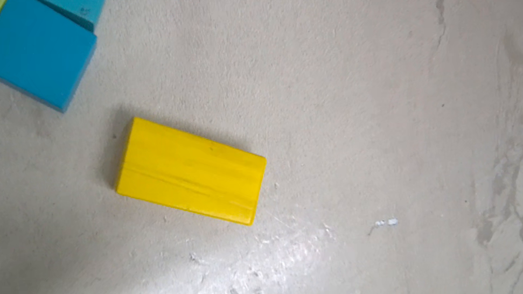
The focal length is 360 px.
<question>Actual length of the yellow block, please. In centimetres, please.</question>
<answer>The longest measurement of the yellow block is around 5.7 centimeters.</answer>
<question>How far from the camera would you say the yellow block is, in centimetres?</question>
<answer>Seen from the camera, the yellow block lies at a depth of 14.4 centimeters.</answer>
